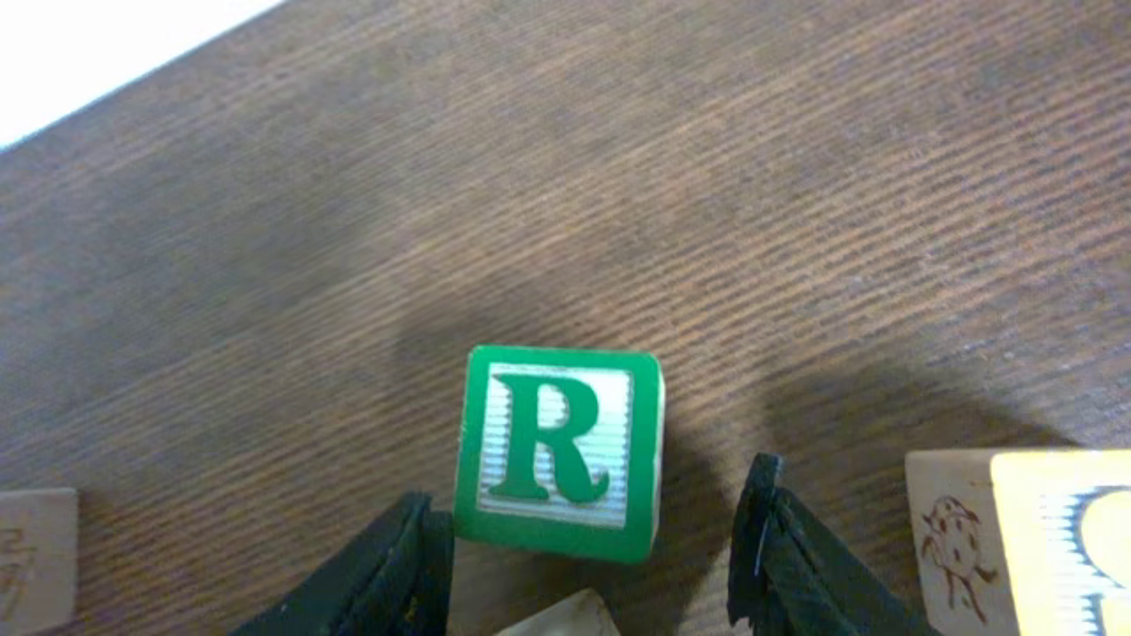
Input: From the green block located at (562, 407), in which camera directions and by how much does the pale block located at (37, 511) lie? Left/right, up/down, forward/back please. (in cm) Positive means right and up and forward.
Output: (-11.8, -3.0, 3.7)
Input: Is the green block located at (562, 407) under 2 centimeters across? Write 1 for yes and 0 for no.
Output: 0
